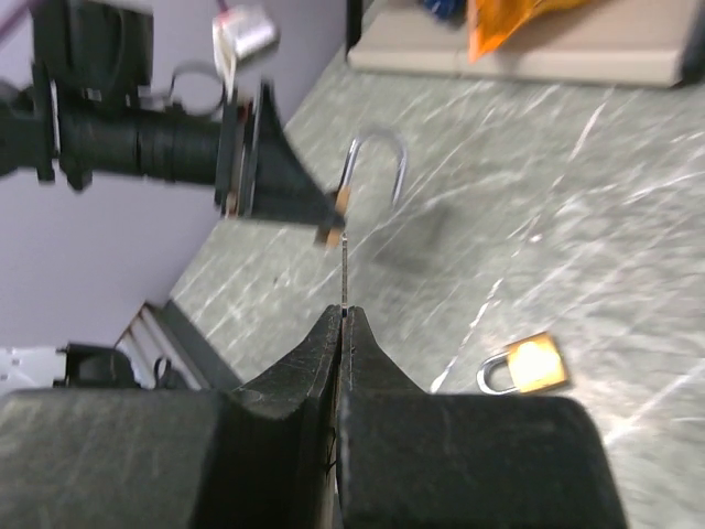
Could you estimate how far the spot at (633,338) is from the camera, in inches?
10.6
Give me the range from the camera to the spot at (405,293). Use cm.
39.9
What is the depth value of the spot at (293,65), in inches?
29.8
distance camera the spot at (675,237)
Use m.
0.284
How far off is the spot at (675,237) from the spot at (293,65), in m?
0.662
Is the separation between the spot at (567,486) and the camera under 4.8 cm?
yes
